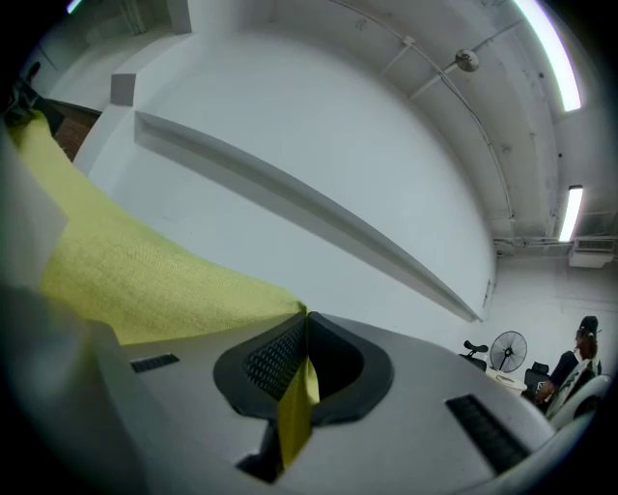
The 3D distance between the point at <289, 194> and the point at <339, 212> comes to 10.7 inches.
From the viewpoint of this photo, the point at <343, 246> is 31.9 inches away.
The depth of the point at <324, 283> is 30.7 inches.
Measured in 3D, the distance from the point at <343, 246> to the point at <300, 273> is 11.1 inches.
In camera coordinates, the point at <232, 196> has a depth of 25.5 inches.
